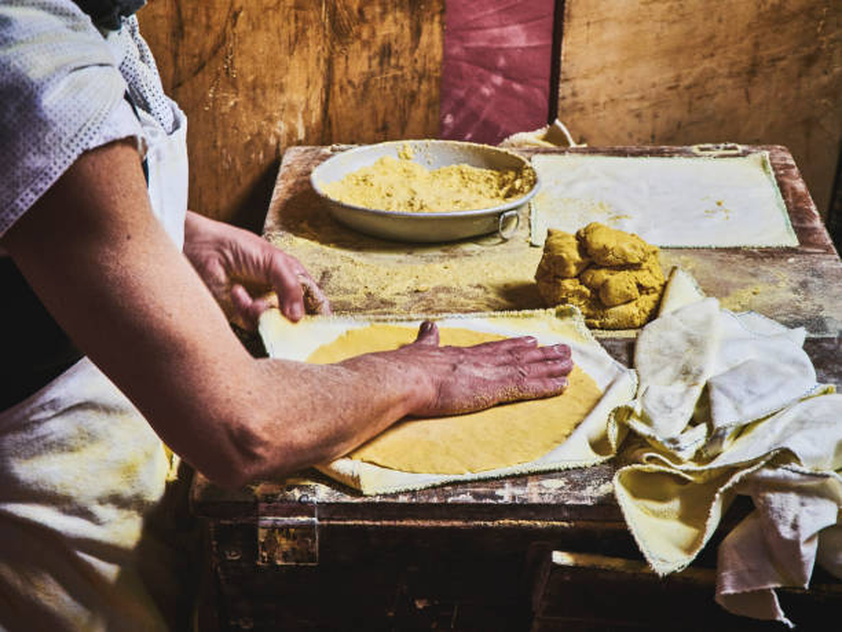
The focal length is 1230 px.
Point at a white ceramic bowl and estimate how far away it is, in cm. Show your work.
Pixel: (425, 220)
Opposite edges: (312, 185), (533, 196)
Size in the image = sqrt((533 - 312)^2 + (196 - 185)^2) = 221 px
Actual size ≈ 28.3 cm
Distance = focal length * actual size / size in the image = 1230 * 28.3 / 221 = 157.5 cm
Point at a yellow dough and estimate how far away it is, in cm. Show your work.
Pixel: (465, 430)
Opposite edges: (308, 361), (567, 435)
Size in the image = sqrt((567 - 308)^2 + (435 - 361)^2) = 269 px
Actual size ≈ 26.0 cm
Distance = focal length * actual size / size in the image = 1230 * 26.0 / 269 = 118.9 cm
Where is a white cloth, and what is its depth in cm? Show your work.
Pixel: (665, 198)
Opposite edges: (541, 190), (786, 209)
Size in the image = sqrt((786 - 541)^2 + (209 - 190)^2) = 246 px
Actual size ≈ 33.8 cm
Distance = focal length * actual size / size in the image = 1230 * 33.8 / 246 = 169.0 cm
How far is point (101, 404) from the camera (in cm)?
117.7
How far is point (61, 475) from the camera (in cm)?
116.4
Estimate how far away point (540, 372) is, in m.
1.25
